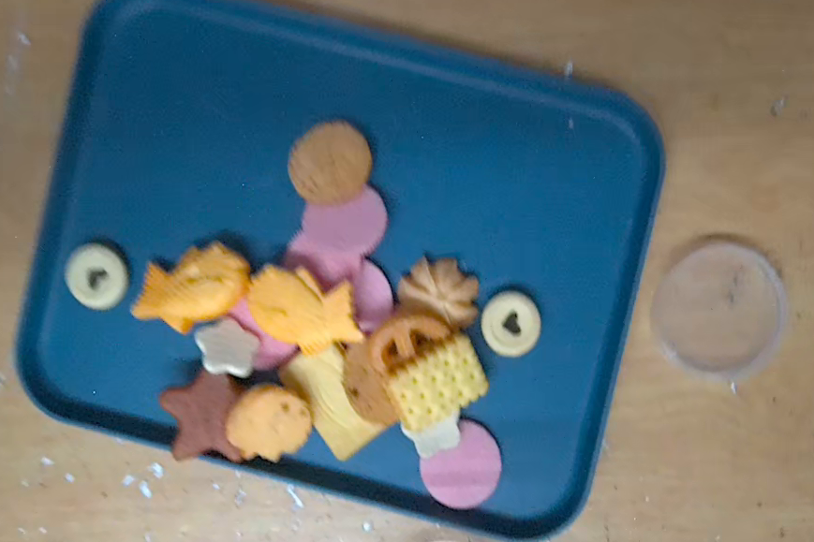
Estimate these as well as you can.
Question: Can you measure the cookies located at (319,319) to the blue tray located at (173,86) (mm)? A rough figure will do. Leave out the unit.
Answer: 145

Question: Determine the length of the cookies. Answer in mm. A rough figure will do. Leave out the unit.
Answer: 61

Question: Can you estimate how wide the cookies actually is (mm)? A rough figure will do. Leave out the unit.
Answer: 33

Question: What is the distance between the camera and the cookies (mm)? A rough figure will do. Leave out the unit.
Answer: 313

